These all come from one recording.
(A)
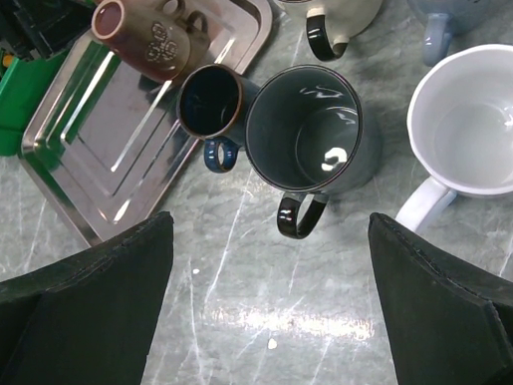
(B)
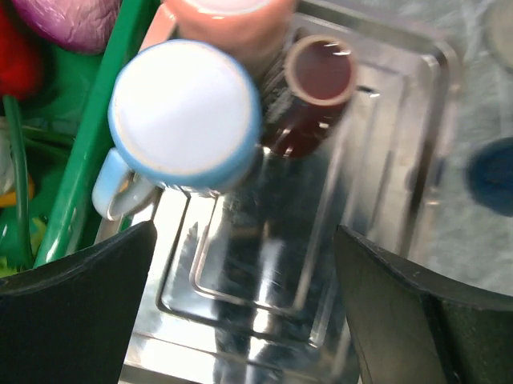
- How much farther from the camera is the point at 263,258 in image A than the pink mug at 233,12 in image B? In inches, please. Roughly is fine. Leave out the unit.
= 8
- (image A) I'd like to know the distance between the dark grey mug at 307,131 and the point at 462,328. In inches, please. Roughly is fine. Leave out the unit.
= 12
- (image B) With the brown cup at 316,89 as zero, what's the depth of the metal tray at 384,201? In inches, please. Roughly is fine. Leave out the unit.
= 3
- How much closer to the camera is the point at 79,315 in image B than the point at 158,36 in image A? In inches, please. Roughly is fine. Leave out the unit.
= 12
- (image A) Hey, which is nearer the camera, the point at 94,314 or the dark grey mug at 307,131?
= point at 94,314
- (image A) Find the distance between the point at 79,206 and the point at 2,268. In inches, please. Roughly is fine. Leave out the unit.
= 7
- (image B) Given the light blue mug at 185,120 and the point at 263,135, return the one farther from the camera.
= point at 263,135
